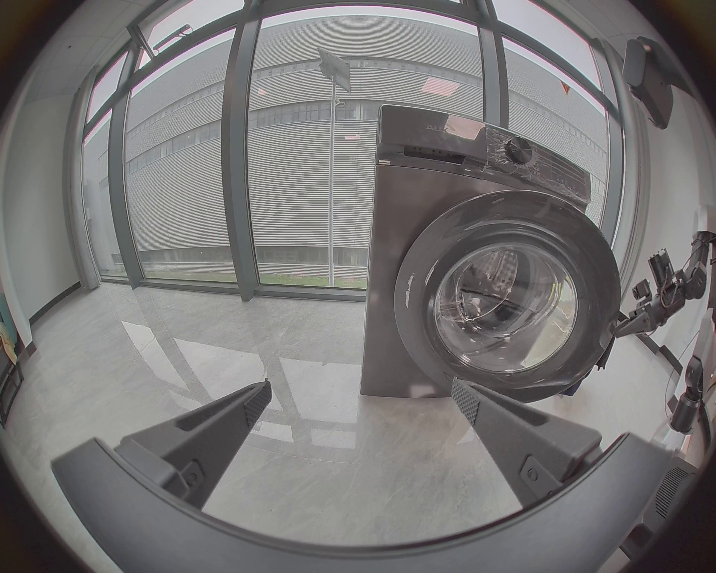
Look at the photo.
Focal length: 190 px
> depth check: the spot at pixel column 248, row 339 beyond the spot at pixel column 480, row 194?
yes
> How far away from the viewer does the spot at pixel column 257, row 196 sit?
The z-distance from the camera to the spot at pixel column 257, row 196 is 104.8cm.
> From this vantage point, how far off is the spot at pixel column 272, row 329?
From where the picture was taken, the spot at pixel column 272, row 329 is about 96.5cm away.
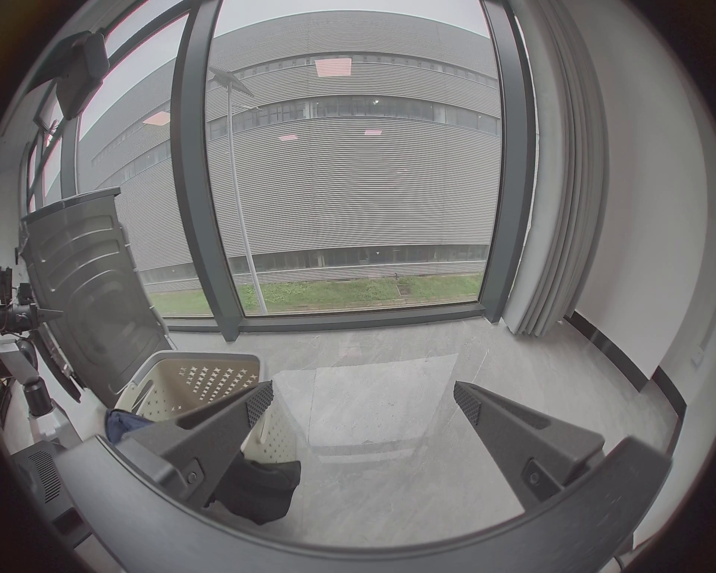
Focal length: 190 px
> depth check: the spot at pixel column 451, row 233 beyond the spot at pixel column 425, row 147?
yes
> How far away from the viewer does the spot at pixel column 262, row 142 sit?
The z-distance from the camera to the spot at pixel column 262, row 142 is 65.0cm.
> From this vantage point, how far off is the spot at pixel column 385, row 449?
From where the picture was taken, the spot at pixel column 385, row 449 is about 47.3cm away.
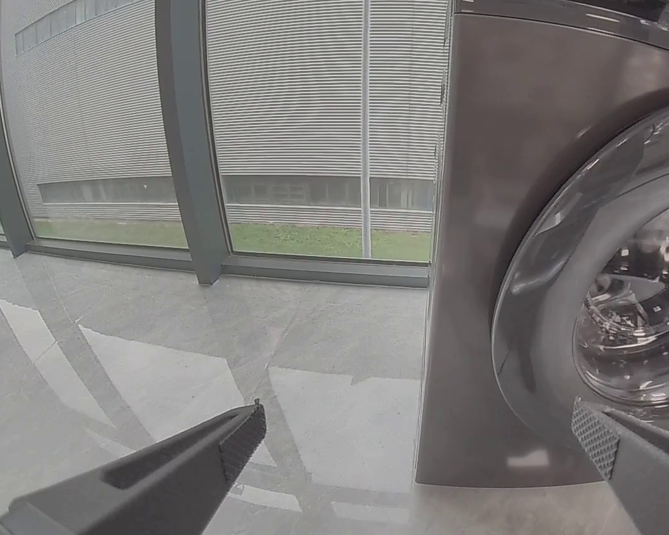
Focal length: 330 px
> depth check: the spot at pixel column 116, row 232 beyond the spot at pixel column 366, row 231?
yes
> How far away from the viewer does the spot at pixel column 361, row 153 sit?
The z-distance from the camera to the spot at pixel column 361, row 153 is 100.3cm.
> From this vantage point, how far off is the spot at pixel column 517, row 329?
From where the picture was taken, the spot at pixel column 517, row 329 is about 27.5cm away.
